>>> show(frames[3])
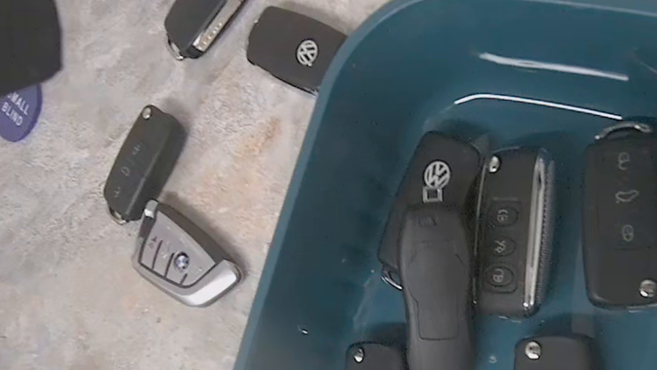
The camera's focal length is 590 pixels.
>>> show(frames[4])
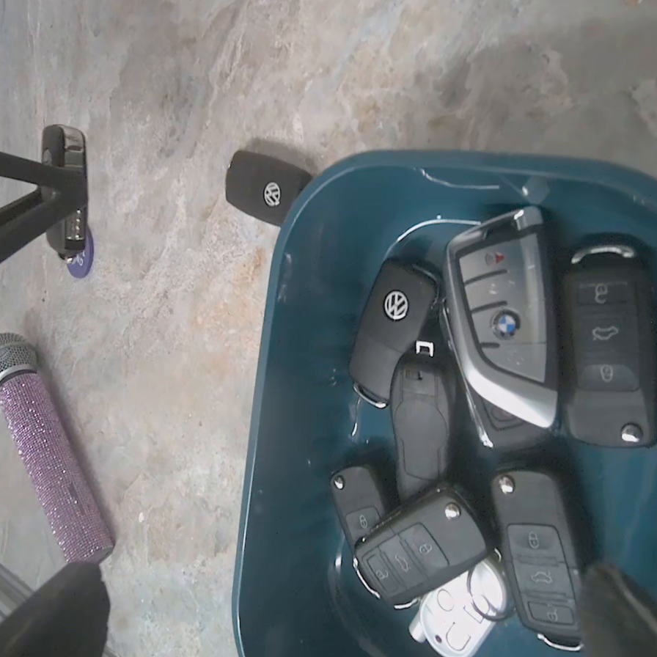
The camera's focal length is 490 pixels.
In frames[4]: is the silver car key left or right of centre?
right

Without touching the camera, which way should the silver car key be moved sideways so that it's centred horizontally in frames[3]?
right

